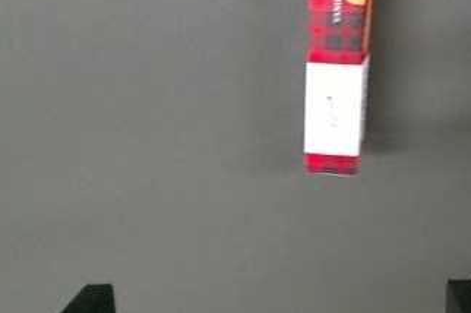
Query: Q: how far are the fingertips from the cookie box near (x=338, y=31)?
(a) 12.8 cm (b) 27.0 cm
Result: (b) 27.0 cm
